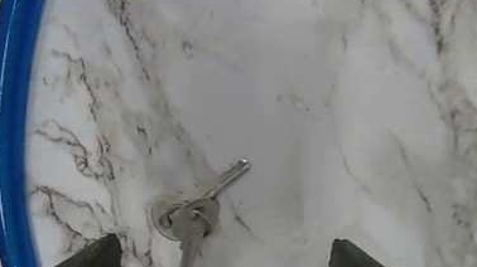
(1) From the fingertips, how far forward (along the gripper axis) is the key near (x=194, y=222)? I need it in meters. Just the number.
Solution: 0.034
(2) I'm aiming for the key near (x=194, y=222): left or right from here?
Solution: left
